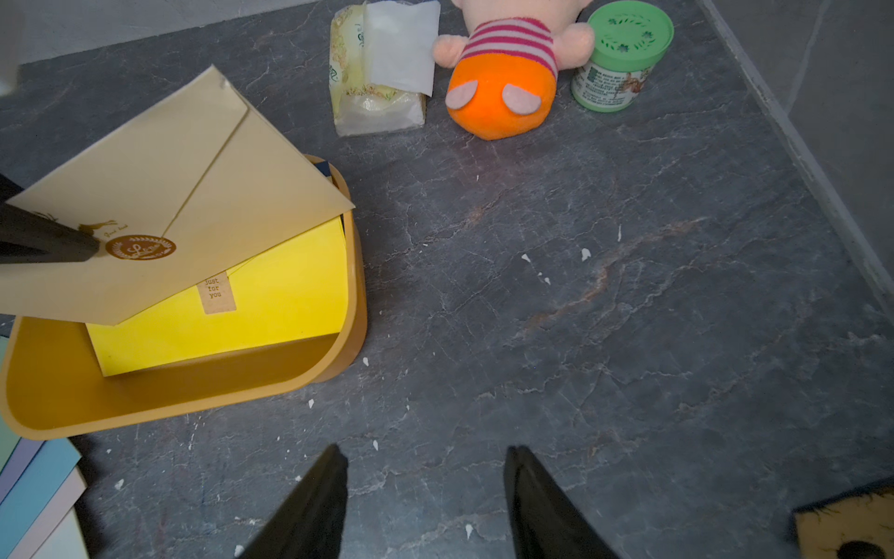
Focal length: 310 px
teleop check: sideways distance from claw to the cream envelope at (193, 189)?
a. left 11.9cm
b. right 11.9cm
a.
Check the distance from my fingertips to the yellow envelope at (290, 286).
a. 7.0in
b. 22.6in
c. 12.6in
a.
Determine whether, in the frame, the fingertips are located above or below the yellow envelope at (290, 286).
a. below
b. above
a.
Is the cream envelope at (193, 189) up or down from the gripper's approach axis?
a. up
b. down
a.
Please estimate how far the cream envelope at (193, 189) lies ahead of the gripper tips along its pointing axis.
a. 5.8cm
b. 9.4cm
b.
